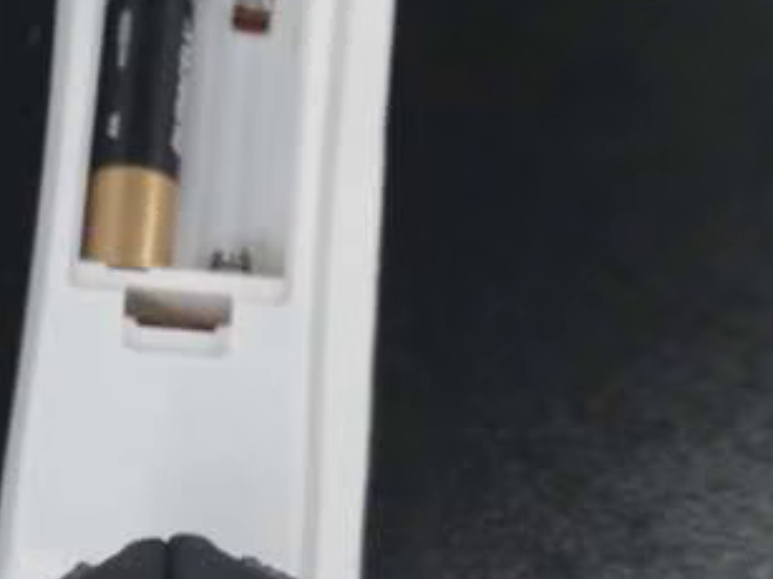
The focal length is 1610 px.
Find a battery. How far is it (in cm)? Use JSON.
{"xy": [132, 195], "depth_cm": 23.0}
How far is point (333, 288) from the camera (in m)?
0.242
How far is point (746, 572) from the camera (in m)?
0.246
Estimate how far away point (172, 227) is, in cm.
23.3
